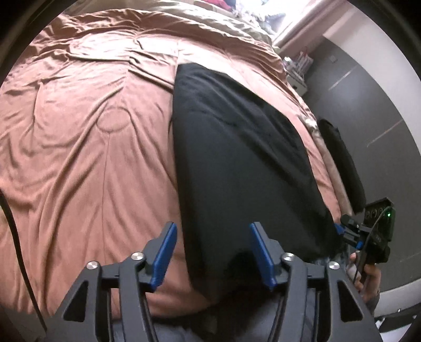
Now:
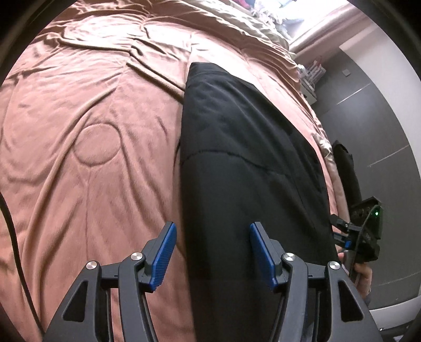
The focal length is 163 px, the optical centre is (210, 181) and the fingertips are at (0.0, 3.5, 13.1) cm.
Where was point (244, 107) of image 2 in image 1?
[223, 94]
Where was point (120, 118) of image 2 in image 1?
[129, 104]
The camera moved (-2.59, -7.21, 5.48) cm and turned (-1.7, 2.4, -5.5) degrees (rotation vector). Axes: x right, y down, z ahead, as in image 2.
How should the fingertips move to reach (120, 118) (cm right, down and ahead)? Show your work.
Same point in image 1: (129, 104)
Lens distortion: too large to triangulate
Depth by eye: about 15.5 cm
Right of the camera: about -10.3 cm
Down from the camera: about -7.3 cm
Offset = (right, down, depth) - fingertips = (-10.3, -7.3, 15.5) - (0.0, 3.5, 13.1) = (-10.3, -10.8, 2.4) cm
Between the fingers? no
